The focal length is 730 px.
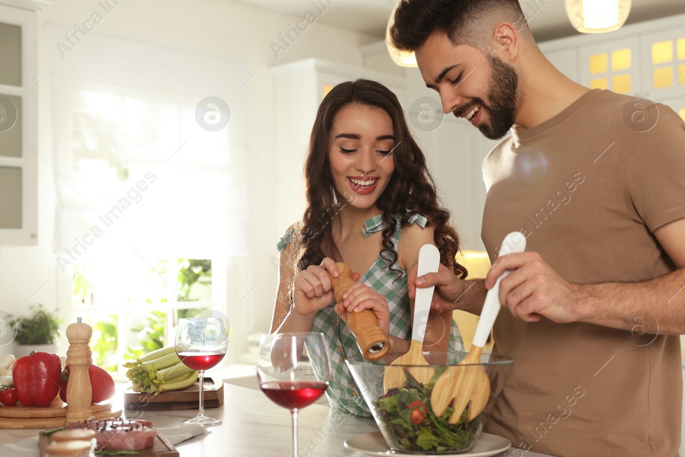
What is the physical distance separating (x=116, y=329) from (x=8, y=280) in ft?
2.10

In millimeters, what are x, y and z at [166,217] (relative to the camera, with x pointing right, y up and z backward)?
(-896, 57, -3700)

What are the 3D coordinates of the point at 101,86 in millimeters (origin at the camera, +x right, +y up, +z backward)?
(-1165, 686, -3496)

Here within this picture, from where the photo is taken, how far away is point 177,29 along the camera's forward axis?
3914 millimetres

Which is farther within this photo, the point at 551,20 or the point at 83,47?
the point at 551,20

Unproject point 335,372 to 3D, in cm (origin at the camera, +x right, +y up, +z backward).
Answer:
(-2, -32, -163)

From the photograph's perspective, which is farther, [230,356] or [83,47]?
[230,356]

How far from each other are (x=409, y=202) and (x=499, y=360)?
777 mm

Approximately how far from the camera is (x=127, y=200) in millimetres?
3535

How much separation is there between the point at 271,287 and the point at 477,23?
310 cm

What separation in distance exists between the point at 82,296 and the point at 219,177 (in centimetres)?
95

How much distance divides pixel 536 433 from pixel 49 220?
2.70 m

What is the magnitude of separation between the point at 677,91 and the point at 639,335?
11.2ft

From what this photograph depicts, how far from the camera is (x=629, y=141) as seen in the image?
125 cm

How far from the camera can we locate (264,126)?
14.2 feet

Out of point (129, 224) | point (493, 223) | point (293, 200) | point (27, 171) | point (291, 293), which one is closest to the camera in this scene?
point (493, 223)

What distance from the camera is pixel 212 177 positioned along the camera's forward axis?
3.93 m

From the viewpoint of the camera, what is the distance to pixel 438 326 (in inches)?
63.8

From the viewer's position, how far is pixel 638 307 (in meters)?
1.15

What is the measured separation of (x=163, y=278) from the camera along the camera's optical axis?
3.88 meters

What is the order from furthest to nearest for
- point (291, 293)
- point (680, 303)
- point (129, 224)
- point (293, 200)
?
point (293, 200), point (129, 224), point (291, 293), point (680, 303)

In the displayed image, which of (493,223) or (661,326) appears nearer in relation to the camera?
(661,326)

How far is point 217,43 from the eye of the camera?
4.10 m
